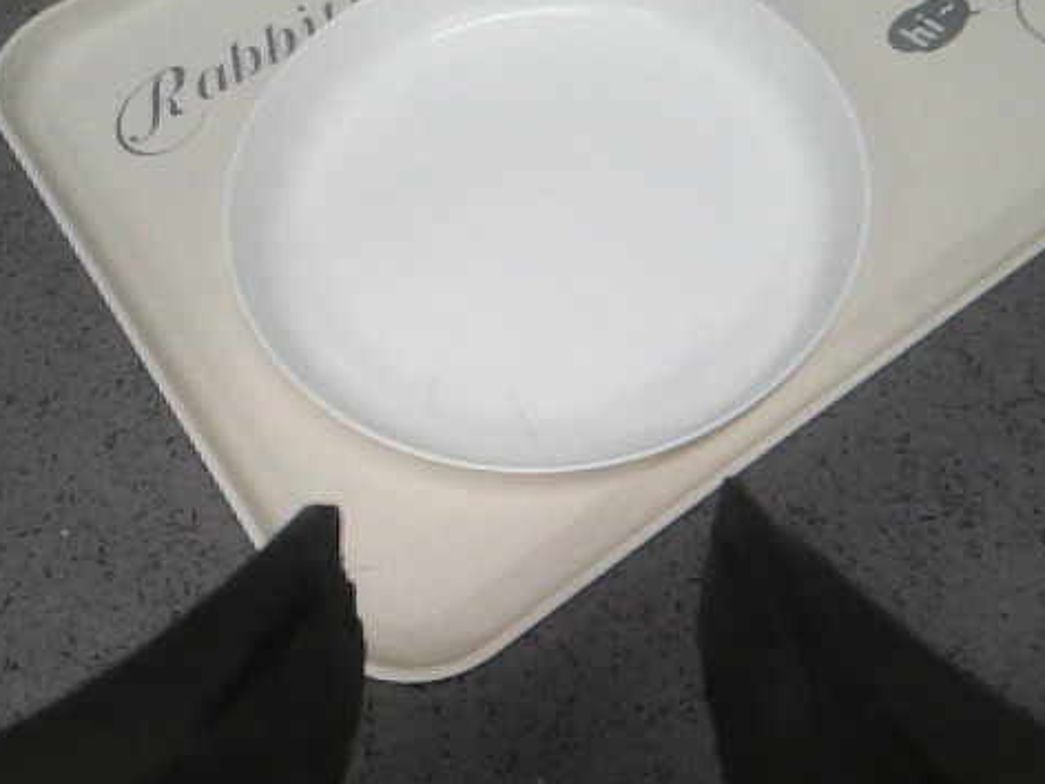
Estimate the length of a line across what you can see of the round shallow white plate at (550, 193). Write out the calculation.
True size ≈ 18.2 cm
Opposite edges: (231, 209), (866, 209)
Size in pixels = 866 - 231 = 635 px
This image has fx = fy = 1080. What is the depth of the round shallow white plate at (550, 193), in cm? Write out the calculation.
Depth = focal length * true size / size in pixels = 1080 * 18.2 / 635 = 31.0 cm
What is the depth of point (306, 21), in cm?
37.4
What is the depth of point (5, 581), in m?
0.286
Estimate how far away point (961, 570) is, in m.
0.268
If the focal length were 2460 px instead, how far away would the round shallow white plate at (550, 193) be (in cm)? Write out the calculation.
Depth = focal length * true size / size in pixels = 2460 * 18.2 / 635 = 70.5 cm
